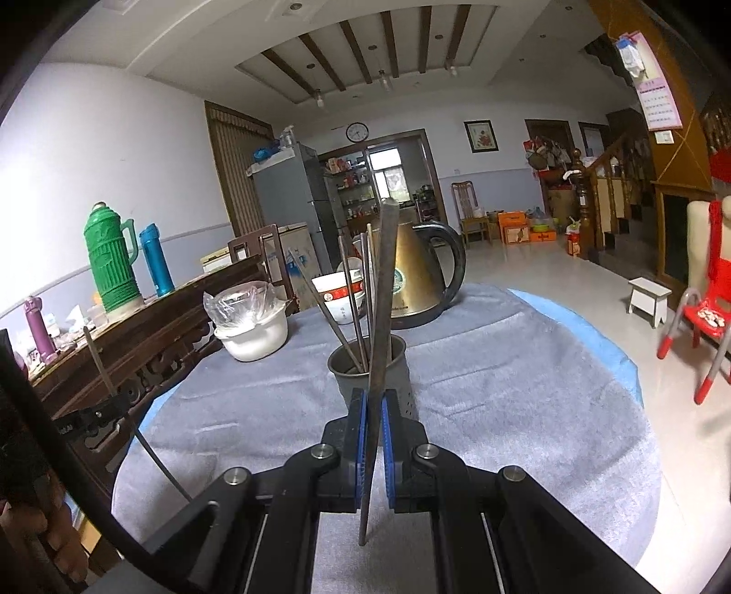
1. dist the spot at (x=172, y=197) to the spot at (x=165, y=245) in feet? Digits only.
1.4
2. What's the camera's distance to the spot at (x=468, y=479) in feet? Digits only.
0.2
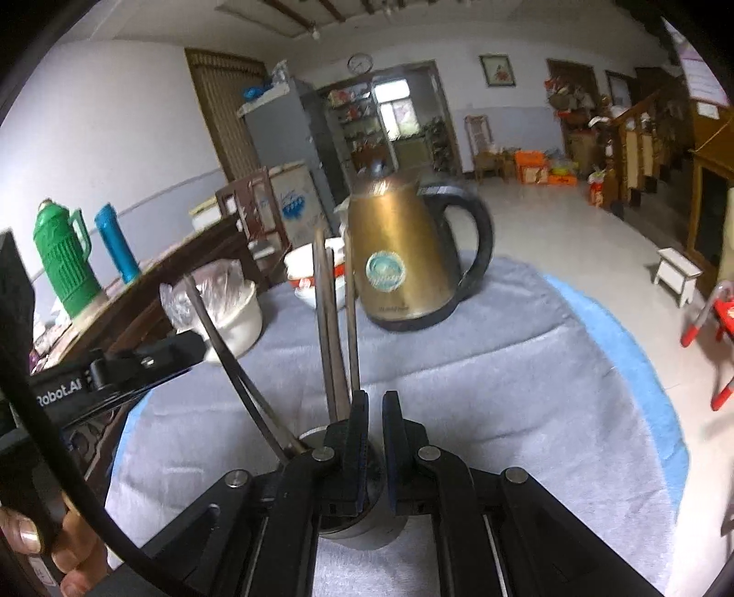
3. dist the spot at (x=180, y=186) to the spot at (x=425, y=151) in feet? Digits only.
12.5
4. What's the camera's distance to the spot at (x=425, y=151) in feet? Digits only.
13.0
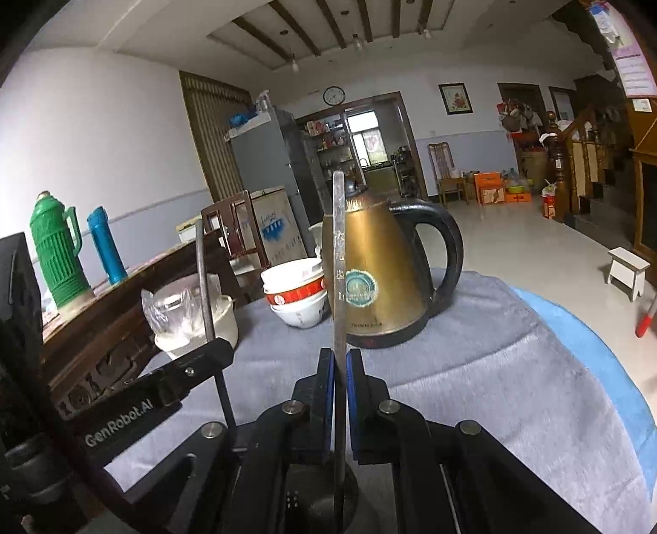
5. dist the spot at (x=220, y=163) to the spot at (x=315, y=143) in feet? Digits only.
7.3
6. What's the camera's distance to the spot at (x=220, y=163) in feet? Digits only.
8.3
